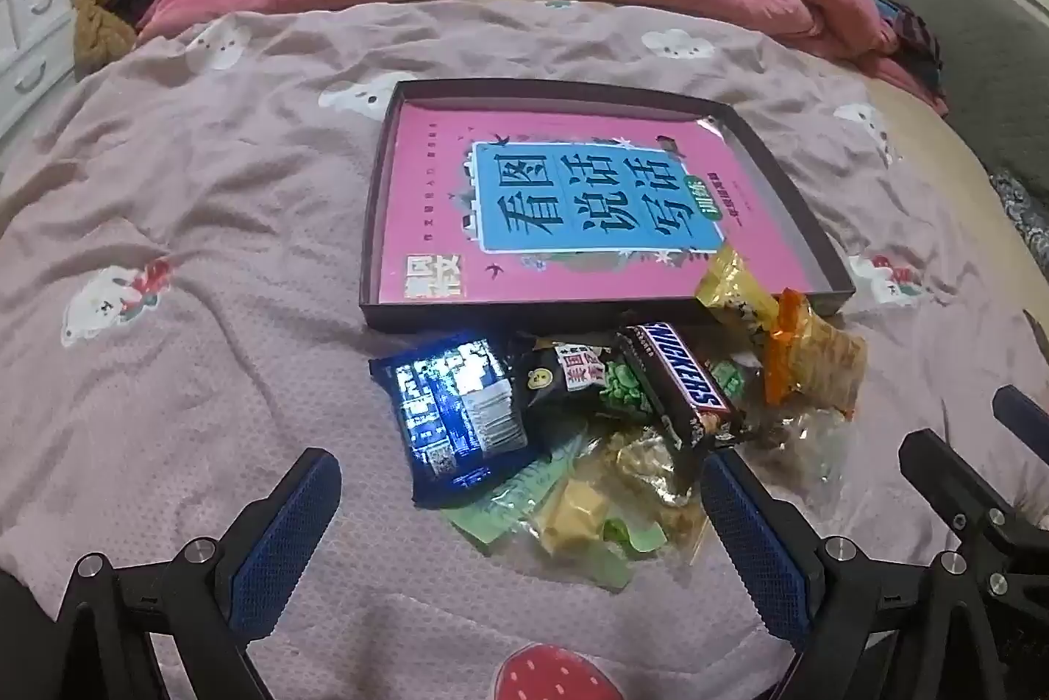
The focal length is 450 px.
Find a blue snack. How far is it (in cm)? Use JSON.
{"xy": [458, 414], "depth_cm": 18.4}
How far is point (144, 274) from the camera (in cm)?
22.5
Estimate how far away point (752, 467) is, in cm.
20.2
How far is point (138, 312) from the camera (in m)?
0.199
